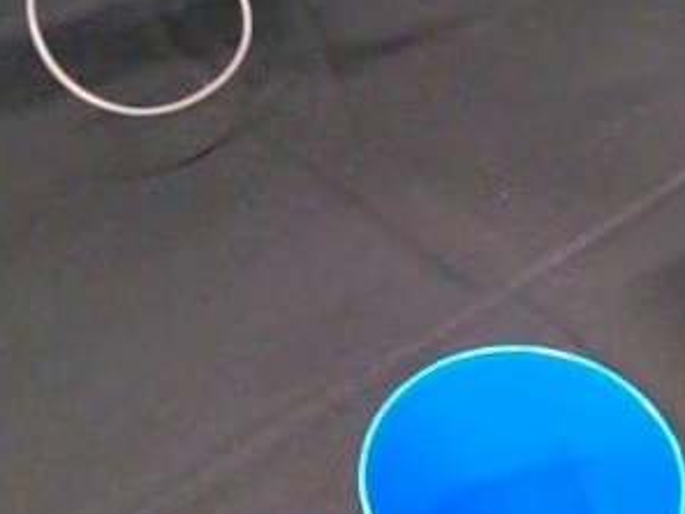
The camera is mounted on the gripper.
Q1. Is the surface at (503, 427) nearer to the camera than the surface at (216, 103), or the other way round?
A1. The surface at (503, 427), it seems.

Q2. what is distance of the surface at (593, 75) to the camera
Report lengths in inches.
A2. The camera is 16.2 inches from the surface at (593, 75).

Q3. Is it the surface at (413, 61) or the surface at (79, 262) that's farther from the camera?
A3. The surface at (413, 61) is more distant.

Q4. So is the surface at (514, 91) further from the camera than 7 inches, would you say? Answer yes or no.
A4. yes

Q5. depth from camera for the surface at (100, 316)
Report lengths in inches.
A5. It's roughly 13.0 inches from the lens.

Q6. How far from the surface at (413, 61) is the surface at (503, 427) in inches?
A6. Best guess: 10.2 inches.

